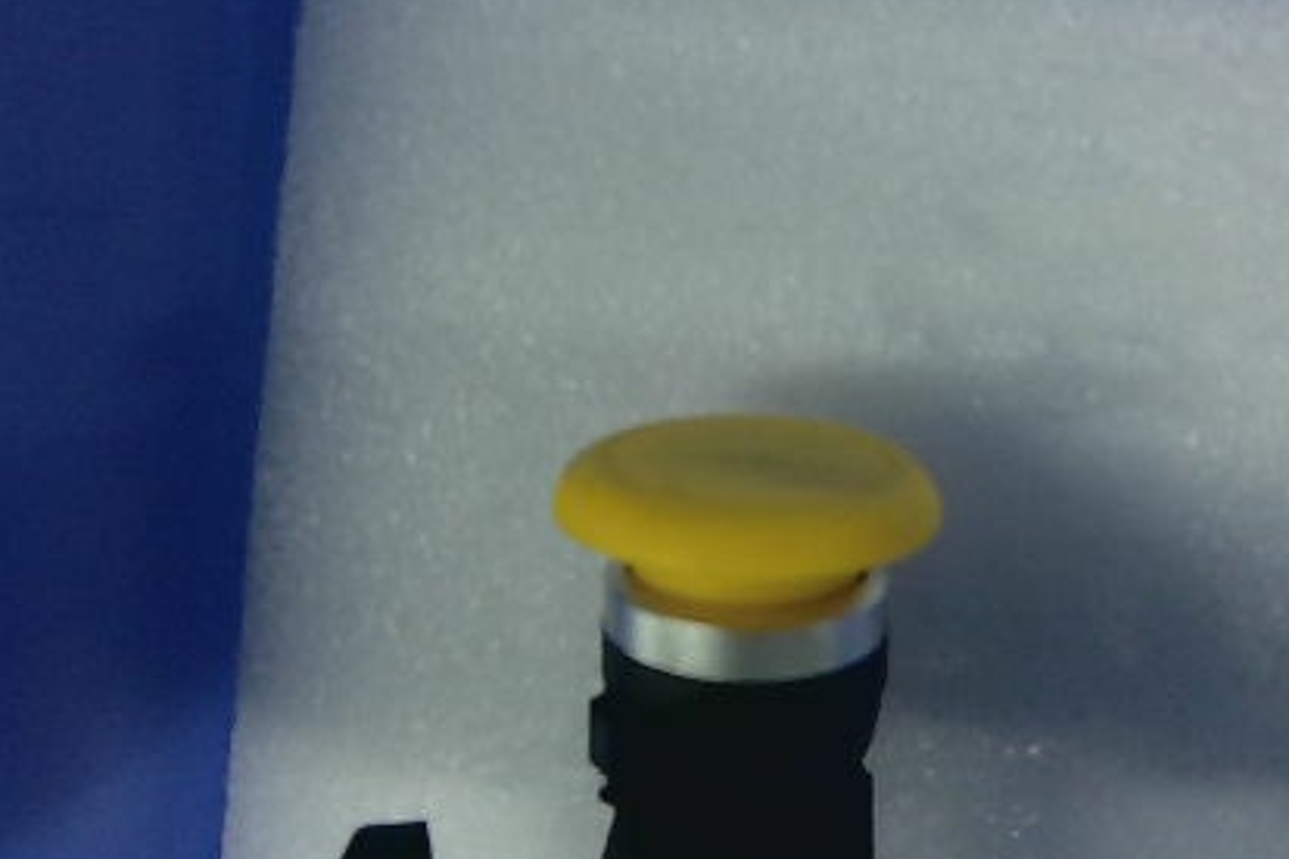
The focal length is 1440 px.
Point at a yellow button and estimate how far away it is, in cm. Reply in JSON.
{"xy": [733, 508], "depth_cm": 13.7}
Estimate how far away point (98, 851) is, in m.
0.160
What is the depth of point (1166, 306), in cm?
17.3
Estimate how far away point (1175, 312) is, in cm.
17.3
